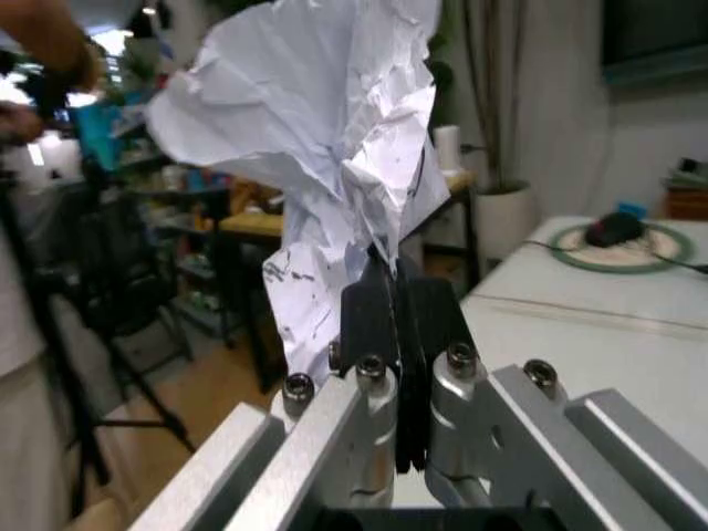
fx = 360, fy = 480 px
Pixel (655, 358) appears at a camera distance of 41 centimeters.
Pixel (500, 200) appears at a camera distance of 214 centimeters.
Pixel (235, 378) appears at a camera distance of 208 centimeters.
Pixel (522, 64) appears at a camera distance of 227 centimeters.
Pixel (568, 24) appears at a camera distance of 205 centimeters.
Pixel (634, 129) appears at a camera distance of 196 centimeters.
